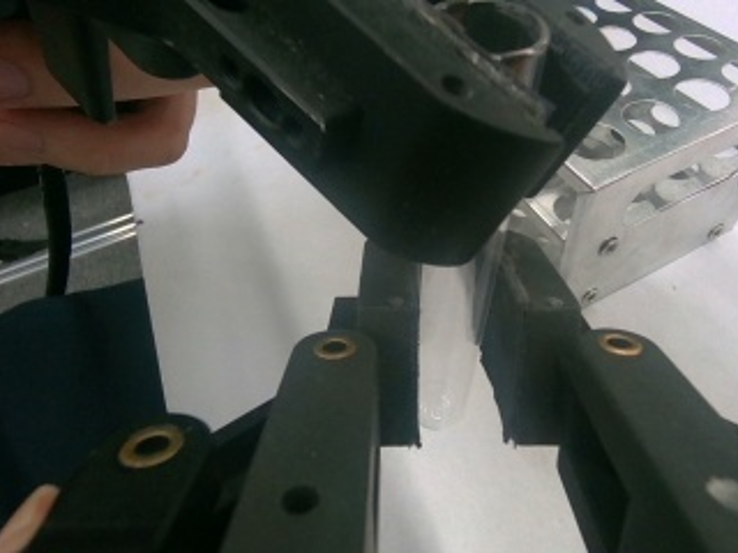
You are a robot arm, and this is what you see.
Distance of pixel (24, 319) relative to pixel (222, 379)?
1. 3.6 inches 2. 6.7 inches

2

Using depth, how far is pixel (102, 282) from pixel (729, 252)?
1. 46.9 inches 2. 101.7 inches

1

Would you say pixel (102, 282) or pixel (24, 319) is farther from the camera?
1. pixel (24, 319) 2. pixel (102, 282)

2

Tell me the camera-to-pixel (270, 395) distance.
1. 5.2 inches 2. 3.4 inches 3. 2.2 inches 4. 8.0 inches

4

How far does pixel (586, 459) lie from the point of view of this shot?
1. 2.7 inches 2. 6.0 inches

1

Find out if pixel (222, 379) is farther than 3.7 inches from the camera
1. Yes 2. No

1

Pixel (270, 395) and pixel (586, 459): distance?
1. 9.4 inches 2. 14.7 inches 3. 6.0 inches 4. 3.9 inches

3

